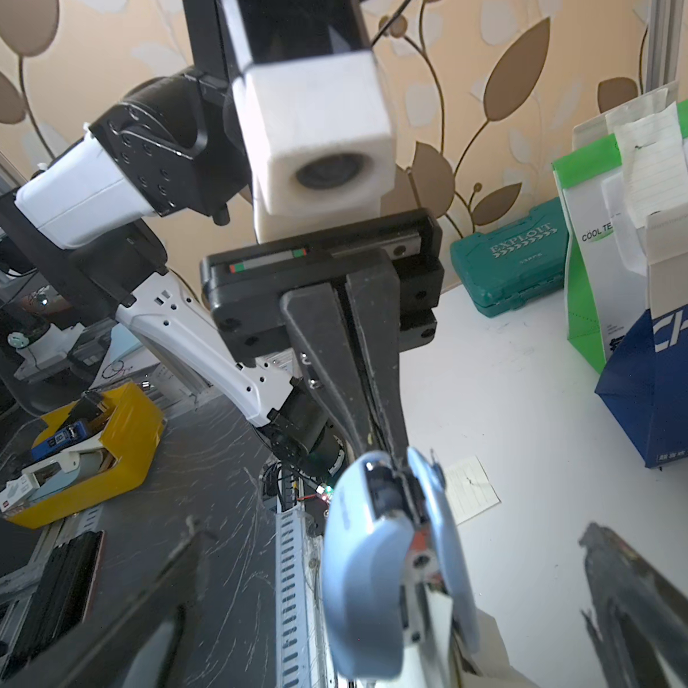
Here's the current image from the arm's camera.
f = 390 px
Input: Compute the lateral displacement of the green-and-white bag near x=606, y=261 from the center of the fingertips. In mm, please.
Output: 242 millimetres to the right
Input: I need the approach-axis distance from the fingertips to the green-and-white bag near x=606, y=261. In mm, please.
Output: 364 millimetres
